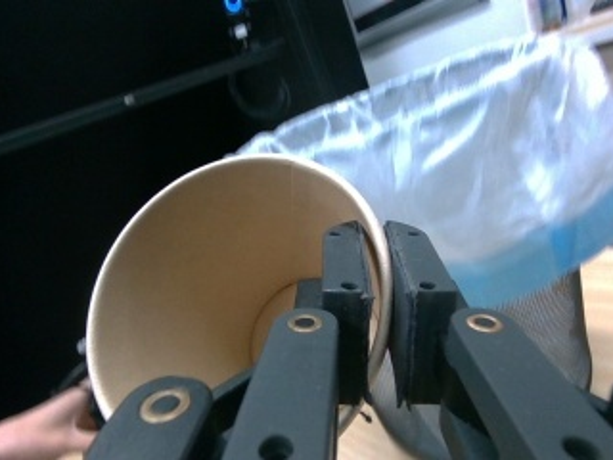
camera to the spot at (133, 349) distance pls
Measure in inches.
Depth: 5.2 in.

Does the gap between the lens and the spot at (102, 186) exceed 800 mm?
yes

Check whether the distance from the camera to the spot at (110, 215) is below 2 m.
yes

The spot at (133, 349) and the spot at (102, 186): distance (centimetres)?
Best guess: 135.7 cm.

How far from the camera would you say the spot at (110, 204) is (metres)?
Looks like 1.364 m.

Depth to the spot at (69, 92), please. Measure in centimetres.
I'd say 127.4 cm.

